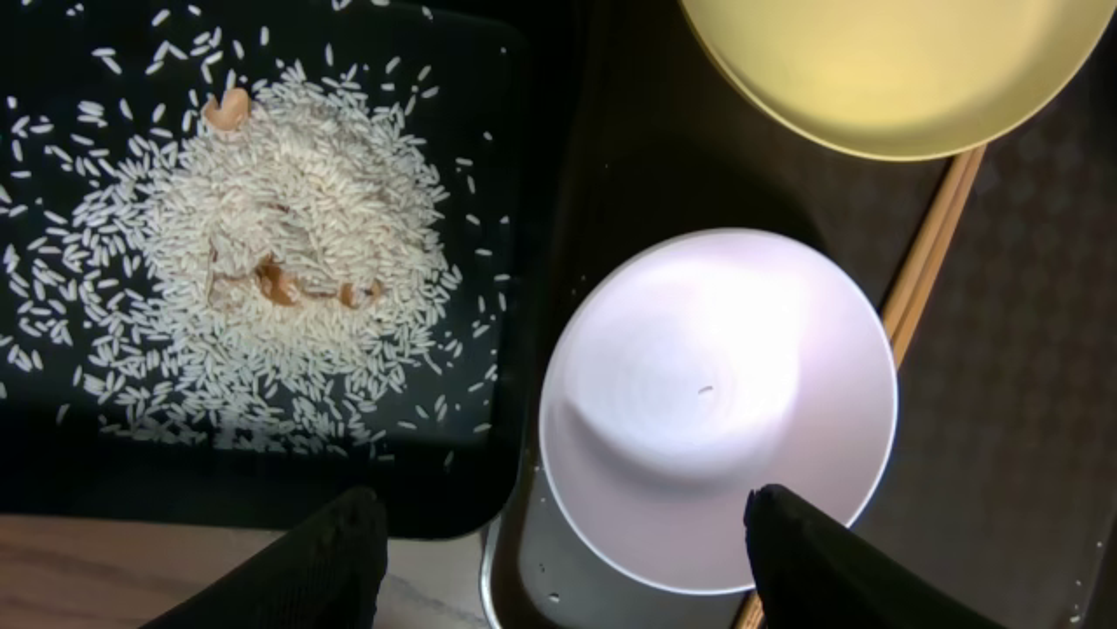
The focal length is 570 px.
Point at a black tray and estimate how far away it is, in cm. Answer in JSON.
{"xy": [75, 472], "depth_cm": 18.6}
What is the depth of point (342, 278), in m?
0.20
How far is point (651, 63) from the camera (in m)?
0.21
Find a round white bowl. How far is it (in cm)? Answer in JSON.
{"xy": [719, 387], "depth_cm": 22.6}
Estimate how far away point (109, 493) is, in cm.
17.8
